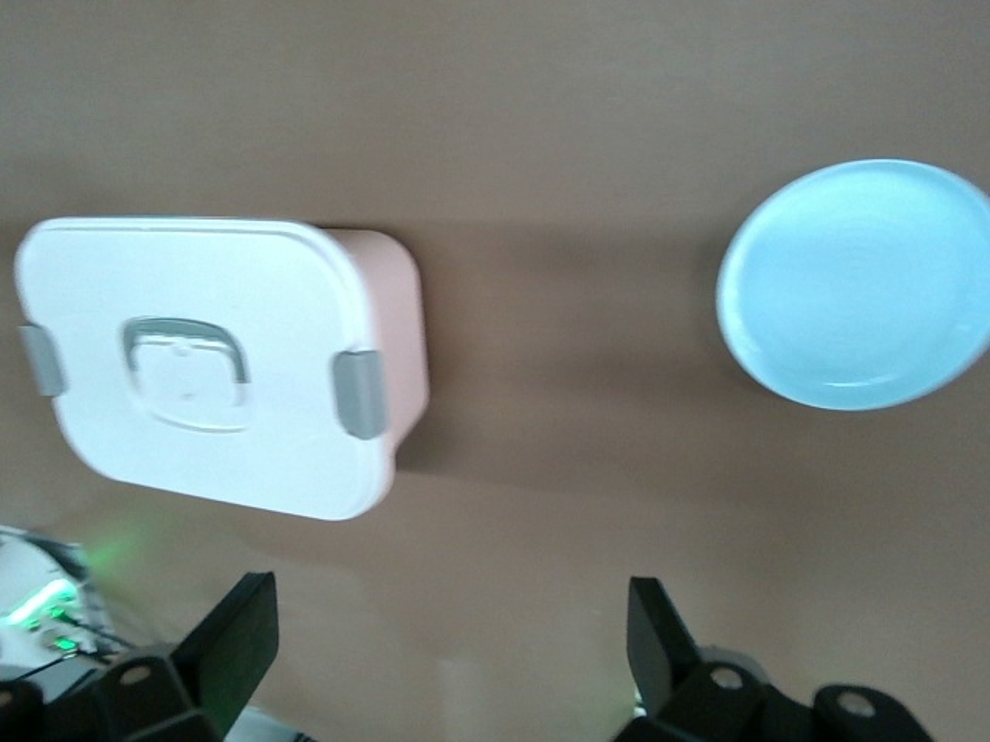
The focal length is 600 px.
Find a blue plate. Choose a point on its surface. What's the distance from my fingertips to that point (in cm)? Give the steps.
Where the fingertips would meet: pixel (459, 591), depth ≈ 16.4 cm
Blue plate: pixel (854, 279), depth ≈ 43.8 cm
Ahead = object depth − fingertip depth = 43.8 − 16.4 = 27.4 cm
Right of the fingertips ≈ 27.3 cm
Down from the fingertips ≈ -12.9 cm
Straight-line distance = √(ahead² + right² + down²) = √(27.4² + 27.3² + (-12.9)²) = 40.8 cm
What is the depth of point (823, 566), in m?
0.533
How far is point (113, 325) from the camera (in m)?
0.480
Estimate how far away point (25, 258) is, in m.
0.487
